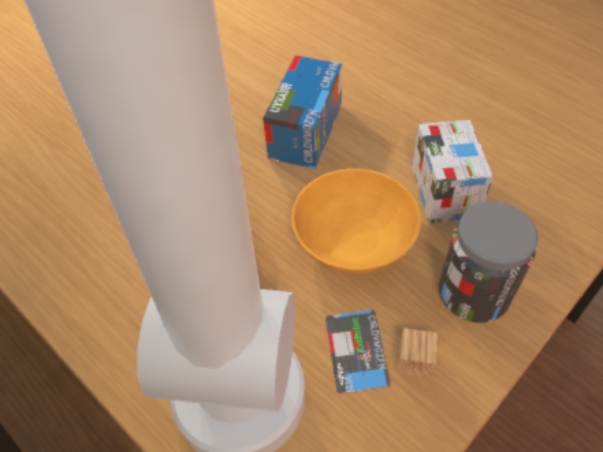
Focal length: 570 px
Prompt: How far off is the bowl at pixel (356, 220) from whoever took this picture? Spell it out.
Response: sixty-seven centimetres

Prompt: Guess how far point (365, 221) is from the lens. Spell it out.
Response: sixty-seven centimetres

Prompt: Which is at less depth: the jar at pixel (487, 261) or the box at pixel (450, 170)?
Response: the jar

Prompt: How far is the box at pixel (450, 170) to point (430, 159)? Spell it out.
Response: three centimetres

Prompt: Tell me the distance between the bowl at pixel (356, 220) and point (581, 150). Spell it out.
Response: thirty-three centimetres

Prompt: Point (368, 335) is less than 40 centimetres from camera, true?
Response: no

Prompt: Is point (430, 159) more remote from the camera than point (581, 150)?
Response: no

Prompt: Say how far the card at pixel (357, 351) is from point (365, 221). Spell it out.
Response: seventeen centimetres

